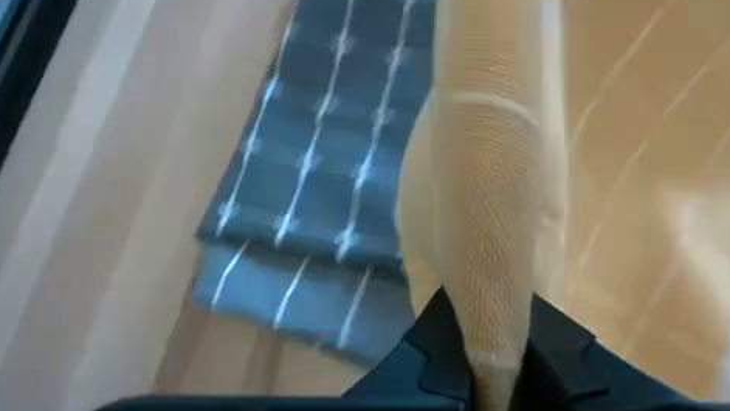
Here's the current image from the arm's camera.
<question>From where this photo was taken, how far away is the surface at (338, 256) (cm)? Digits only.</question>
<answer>25.5</answer>
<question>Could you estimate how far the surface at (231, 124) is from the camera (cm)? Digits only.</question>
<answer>28.8</answer>
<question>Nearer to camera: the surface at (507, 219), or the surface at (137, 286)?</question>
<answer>surface at (507, 219)</answer>
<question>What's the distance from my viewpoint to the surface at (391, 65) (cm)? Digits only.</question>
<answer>27.4</answer>
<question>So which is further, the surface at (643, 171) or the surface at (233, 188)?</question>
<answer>surface at (233, 188)</answer>
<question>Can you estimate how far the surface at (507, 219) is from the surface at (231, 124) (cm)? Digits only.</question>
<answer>23.7</answer>
